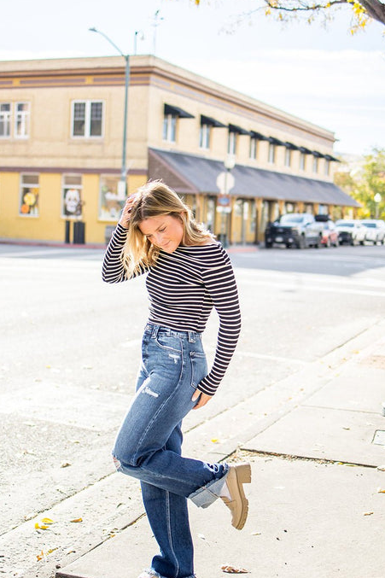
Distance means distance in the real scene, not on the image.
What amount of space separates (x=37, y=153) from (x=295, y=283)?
76.9 ft

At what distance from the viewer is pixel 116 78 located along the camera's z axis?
131ft

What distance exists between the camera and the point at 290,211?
5720cm

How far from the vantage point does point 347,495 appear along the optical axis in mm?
5133

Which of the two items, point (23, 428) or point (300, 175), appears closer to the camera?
point (23, 428)

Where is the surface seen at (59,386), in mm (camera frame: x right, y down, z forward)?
(-1280, 935, 8380)

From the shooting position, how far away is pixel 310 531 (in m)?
4.53

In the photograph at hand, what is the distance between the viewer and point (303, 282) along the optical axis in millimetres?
22561

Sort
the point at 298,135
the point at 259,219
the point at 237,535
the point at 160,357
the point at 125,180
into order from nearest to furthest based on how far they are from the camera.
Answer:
1. the point at 160,357
2. the point at 237,535
3. the point at 125,180
4. the point at 259,219
5. the point at 298,135

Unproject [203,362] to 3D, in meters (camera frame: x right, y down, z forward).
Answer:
(0.05, 0.32, 3.83)

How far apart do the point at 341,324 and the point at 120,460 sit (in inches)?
444

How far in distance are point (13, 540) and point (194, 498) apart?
1289 mm

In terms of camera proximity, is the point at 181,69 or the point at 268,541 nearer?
the point at 268,541

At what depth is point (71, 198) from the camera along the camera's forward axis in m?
41.4

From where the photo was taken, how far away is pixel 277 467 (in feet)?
18.7

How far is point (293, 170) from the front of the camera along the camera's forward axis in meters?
60.1

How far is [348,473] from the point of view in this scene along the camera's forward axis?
220 inches

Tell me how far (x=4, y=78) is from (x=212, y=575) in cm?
4136

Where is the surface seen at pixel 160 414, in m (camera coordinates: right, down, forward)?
(-0.13, 0.53, 3.68)

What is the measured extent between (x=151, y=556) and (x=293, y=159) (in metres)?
57.4

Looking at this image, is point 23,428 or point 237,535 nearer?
point 237,535

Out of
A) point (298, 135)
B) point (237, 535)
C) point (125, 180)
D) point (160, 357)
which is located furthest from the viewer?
point (298, 135)

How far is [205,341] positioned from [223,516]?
7.17 metres
